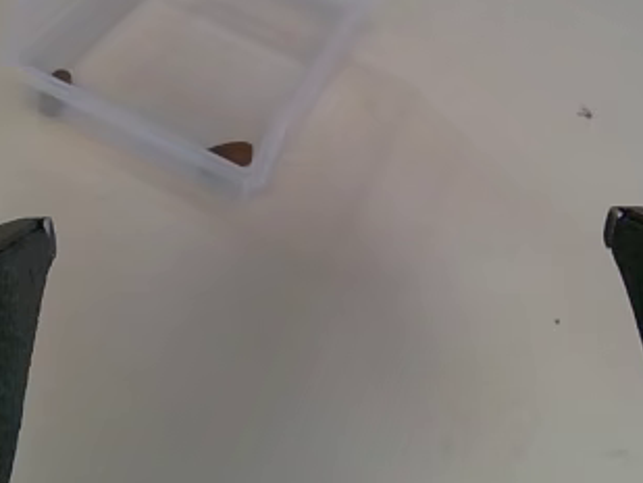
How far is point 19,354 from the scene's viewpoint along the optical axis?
0.091 metres

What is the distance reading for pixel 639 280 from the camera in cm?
10.0

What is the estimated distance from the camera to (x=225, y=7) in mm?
335

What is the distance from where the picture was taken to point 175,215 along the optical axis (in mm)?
262

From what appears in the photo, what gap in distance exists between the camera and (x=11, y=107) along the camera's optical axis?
0.272m

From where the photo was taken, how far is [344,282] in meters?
0.263

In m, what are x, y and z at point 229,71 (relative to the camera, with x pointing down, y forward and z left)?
(-0.066, 0.312, 0.035)

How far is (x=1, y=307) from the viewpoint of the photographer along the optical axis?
0.084 metres

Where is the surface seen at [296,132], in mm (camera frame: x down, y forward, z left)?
(-41, 300, 9)

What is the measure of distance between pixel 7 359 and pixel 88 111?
0.199 meters

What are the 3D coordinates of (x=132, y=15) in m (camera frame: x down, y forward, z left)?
(-0.090, 0.316, 0.075)

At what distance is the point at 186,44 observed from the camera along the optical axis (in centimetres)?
31.5

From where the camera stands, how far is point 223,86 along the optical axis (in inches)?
12.05
